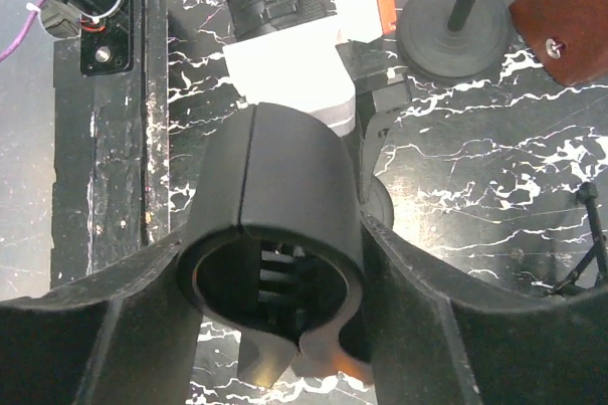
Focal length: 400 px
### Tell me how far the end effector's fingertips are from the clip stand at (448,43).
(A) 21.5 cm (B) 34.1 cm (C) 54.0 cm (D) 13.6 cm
B

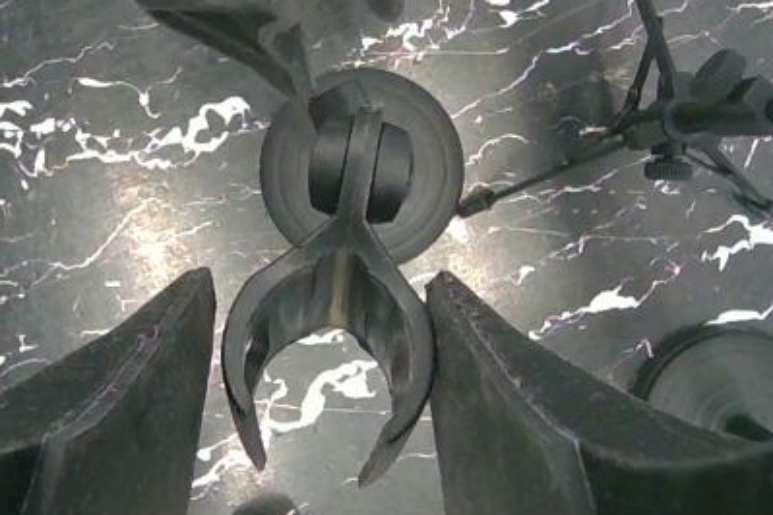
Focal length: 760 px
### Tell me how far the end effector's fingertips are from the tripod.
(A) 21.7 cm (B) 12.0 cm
A

